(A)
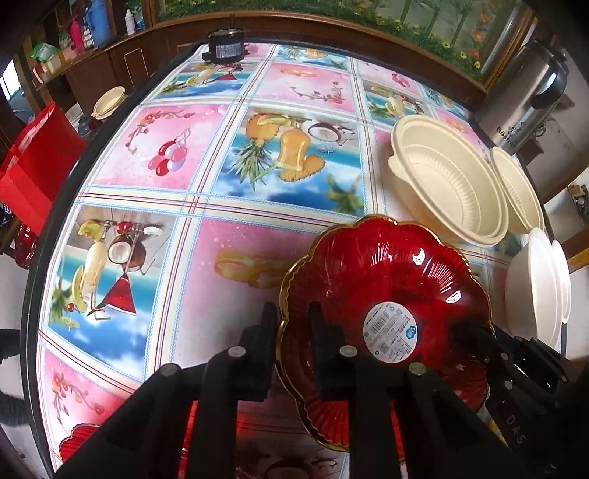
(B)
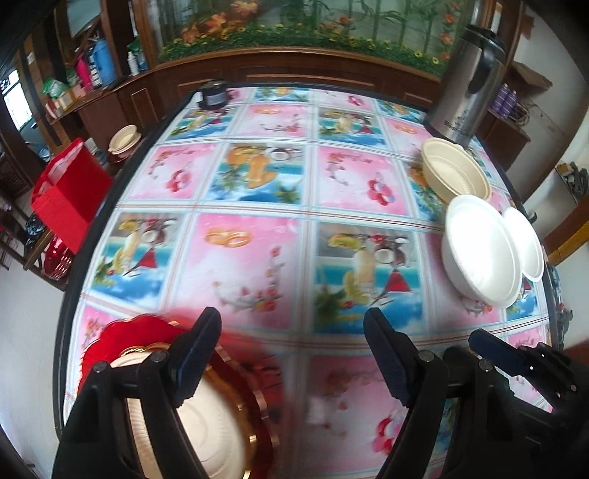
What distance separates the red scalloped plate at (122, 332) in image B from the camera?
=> It's 15.3 cm away.
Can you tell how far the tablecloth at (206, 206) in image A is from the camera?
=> I'd estimate 16.4 cm.
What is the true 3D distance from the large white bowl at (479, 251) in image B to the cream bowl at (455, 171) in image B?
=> 17.1 cm
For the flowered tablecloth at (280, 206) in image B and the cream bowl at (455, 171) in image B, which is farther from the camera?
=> Farther: the cream bowl
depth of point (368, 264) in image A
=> Roughly 14.9 cm from the viewpoint.
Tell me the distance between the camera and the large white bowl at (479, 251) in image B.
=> It's roughly 24.9 cm from the lens.
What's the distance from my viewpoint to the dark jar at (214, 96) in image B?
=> About 37.6 cm.
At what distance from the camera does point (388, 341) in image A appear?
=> 13.6 cm.
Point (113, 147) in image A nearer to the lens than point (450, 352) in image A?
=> nope
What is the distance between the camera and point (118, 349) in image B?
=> 15.2 cm.
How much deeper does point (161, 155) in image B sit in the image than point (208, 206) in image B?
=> Point (161, 155) in image B is farther by 5.7 cm.
